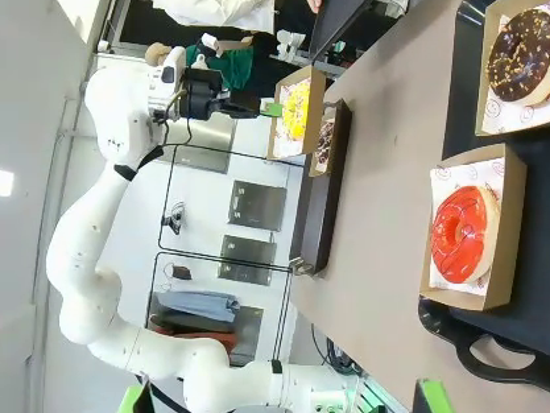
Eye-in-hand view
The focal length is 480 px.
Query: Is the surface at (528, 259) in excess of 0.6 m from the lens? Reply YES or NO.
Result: NO
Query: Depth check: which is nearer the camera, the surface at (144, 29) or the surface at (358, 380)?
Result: The surface at (358, 380)
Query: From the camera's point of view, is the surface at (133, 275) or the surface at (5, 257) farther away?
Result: The surface at (133, 275)
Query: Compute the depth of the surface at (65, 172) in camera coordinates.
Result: 4.13 m
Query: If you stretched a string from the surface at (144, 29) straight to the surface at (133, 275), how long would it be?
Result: 2.36 m
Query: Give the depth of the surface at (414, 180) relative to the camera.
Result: 0.63 m
